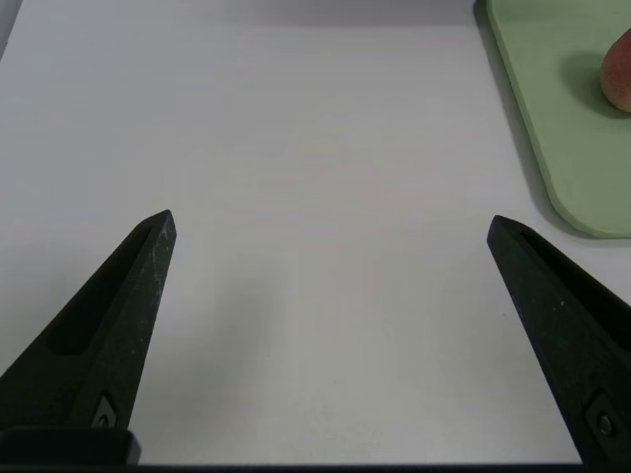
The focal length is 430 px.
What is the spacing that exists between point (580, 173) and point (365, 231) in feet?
0.56

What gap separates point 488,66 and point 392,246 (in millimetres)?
198

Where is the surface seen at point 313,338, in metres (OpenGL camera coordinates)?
(-0.001, -0.061, -0.254)

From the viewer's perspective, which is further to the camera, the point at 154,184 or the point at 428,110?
the point at 428,110

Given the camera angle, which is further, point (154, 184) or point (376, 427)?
point (154, 184)

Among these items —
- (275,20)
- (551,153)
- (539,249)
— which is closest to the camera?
(539,249)

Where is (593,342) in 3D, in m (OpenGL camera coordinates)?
(0.053, -0.020, -0.082)

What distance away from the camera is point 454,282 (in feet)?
0.91

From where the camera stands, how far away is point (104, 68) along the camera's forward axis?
0.34 meters

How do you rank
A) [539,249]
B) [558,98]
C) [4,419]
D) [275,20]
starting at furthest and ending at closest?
[275,20] > [558,98] > [539,249] > [4,419]

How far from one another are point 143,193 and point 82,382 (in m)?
0.24

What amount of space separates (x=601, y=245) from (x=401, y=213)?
0.14m

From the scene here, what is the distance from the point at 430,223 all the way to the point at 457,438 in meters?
0.13

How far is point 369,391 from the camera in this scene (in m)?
0.24

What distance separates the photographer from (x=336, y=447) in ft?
0.75

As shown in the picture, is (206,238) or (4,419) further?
(206,238)

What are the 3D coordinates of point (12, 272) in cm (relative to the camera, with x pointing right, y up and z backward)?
(-19.2, -2.3, -25.8)

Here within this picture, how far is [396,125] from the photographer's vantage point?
1.083 feet

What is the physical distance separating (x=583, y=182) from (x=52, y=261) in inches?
14.60

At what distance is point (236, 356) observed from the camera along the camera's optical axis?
0.809ft

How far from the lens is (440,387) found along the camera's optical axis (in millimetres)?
247

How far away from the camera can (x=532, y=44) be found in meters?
0.38

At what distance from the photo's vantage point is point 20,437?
57mm
